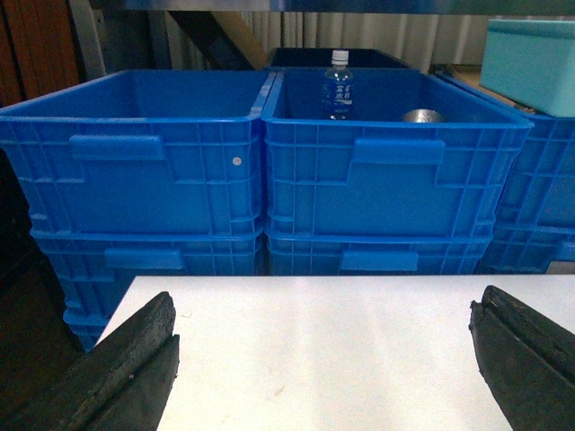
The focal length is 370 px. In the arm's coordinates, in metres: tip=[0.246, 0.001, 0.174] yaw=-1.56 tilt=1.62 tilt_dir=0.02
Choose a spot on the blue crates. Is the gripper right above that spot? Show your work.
Blue crates: pixel (272, 180)
Going straight down, the gripper lands: below the picture
Error right in the picture: about -0.037 m
Error up in the picture: about 0.343 m
Picture right, in the arm's axes = (cos(yaw), sin(yaw)) = (cos(-1.56), sin(-1.56)) = (0.011, -1.000)
Picture up, in the arm's axes = (-sin(yaw), cos(yaw)) = (1.000, 0.011)
Move = error right * picture right + error up * picture up = -0.037 * (0.011, -1.000) + 0.343 * (1.000, 0.011) = (0.343, 0.041) m
New position = tip + move = (0.246, 0.001) + (0.343, 0.041) = (0.589, 0.042) m
Distance to move = sqrt(0.343^2 + 0.041^2) = 0.345 m
Lined up (within 0.02 m)? 0.345 >= 0.02, so no
